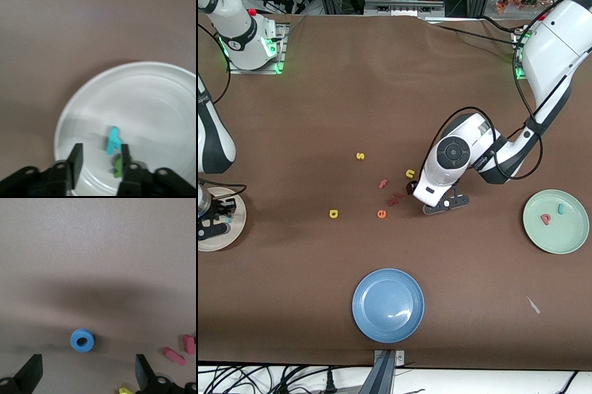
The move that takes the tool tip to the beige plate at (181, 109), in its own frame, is 9 centimetres to the right, 4 centimetres up and 4 centimetres forward.
